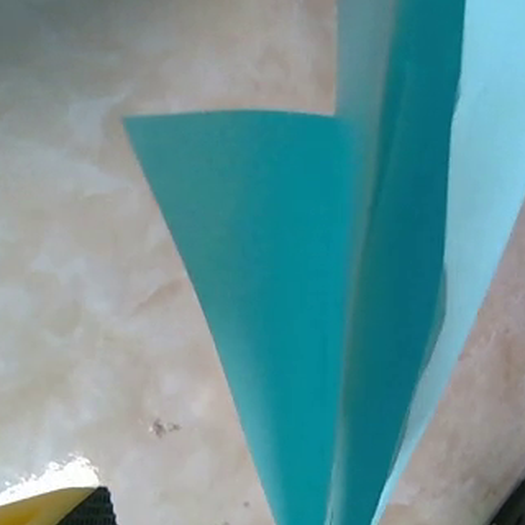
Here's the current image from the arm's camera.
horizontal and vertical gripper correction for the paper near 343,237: 0.002 meters left / 0.035 meters up
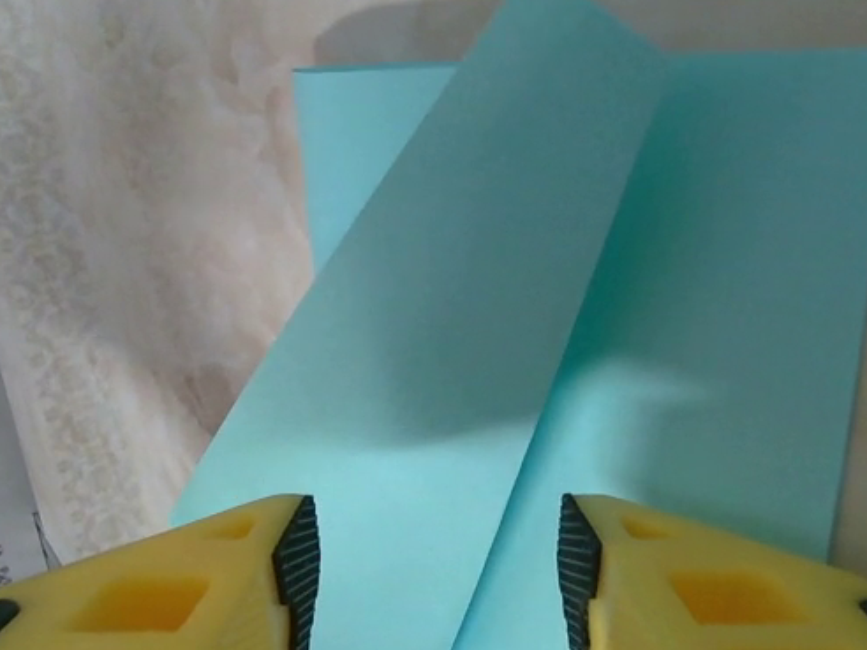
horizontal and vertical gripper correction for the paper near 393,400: 0.007 meters left / 0.011 meters up
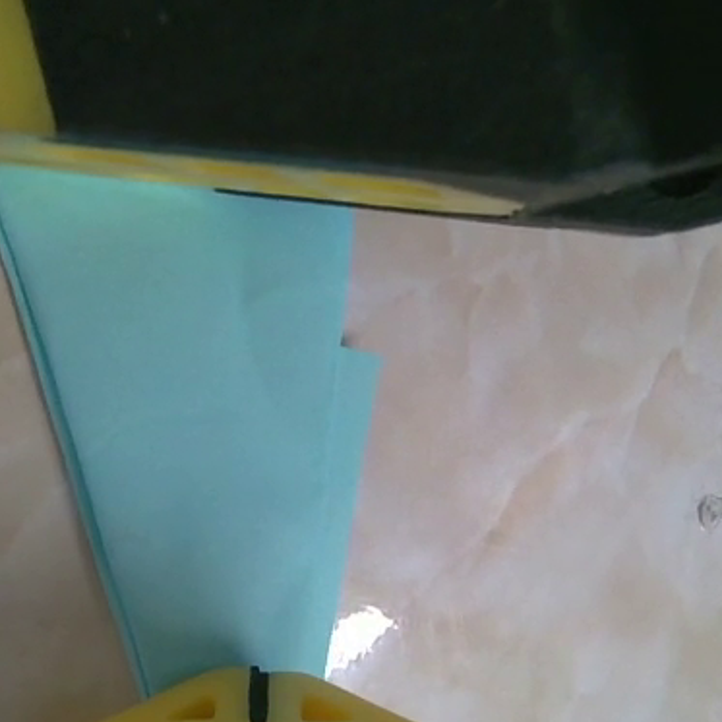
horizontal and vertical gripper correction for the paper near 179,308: 0.010 meters left / 0.045 meters up
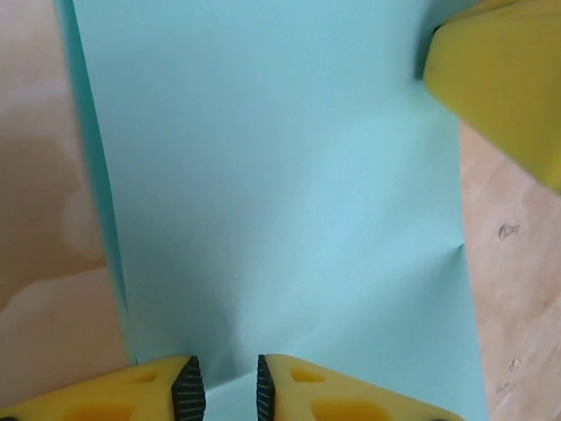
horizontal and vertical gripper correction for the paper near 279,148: 0.011 meters right / 0.044 meters up
